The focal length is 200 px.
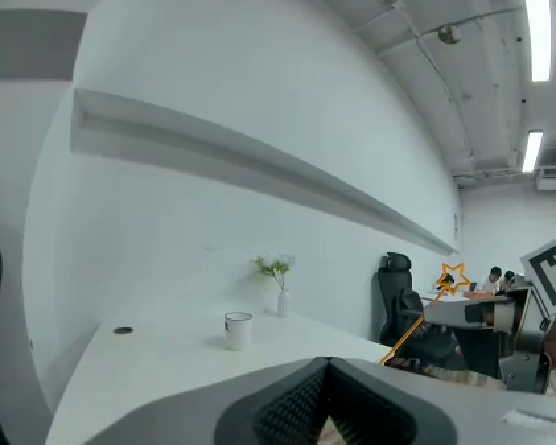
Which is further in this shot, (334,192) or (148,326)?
(334,192)

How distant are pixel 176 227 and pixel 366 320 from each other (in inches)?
56.67

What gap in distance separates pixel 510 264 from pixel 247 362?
519.8 centimetres

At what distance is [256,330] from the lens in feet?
2.161

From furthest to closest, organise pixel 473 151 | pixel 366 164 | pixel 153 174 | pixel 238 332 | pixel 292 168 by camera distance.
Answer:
pixel 473 151, pixel 366 164, pixel 292 168, pixel 153 174, pixel 238 332

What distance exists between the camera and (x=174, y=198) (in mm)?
777

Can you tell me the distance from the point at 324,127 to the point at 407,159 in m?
1.219

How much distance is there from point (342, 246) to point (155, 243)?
104.4 cm

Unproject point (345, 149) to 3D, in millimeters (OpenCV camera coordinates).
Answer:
(381, -444, 1131)

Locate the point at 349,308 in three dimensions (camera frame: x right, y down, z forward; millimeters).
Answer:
(484, 598, 1237)

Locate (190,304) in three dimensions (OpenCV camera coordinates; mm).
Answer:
(-357, 309, 746)

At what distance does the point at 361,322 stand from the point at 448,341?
770 mm

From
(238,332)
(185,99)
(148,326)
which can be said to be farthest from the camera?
(185,99)

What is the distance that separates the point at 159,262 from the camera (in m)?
0.713

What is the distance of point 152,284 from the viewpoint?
687 mm

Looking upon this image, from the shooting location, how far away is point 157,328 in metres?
0.595

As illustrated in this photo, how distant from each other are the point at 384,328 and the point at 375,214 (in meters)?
0.952

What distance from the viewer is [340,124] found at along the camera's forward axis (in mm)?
1133

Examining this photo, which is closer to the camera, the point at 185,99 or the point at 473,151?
the point at 185,99

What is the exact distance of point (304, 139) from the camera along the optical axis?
3.136 feet

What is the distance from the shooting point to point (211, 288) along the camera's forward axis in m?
0.801

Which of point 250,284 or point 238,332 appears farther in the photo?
point 250,284

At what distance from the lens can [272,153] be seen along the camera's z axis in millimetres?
916
